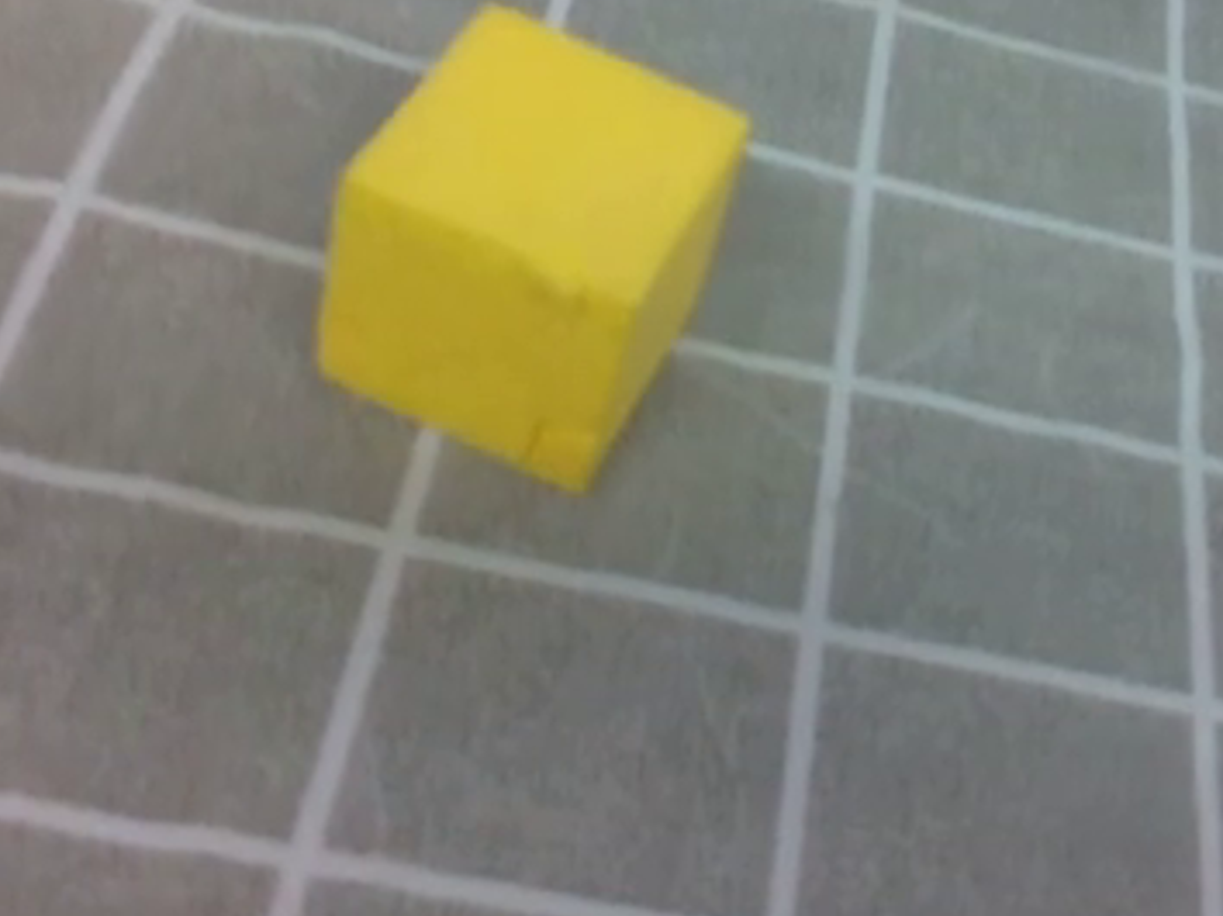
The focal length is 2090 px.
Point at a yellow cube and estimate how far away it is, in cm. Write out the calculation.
Pixel: (526, 243)
Endpoints: (434, 426), (606, 53)
Apparent size = √((606 − 434)² + (426 − 53)²) = 411 px
Physical size ≈ 4.7 cm
Distance = focal length × physical size ÷ apparent size = 2090 × 4.7 ÷ 411 = 23.9 cm
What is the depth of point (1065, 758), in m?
0.23
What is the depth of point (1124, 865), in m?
0.23
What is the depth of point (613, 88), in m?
0.24
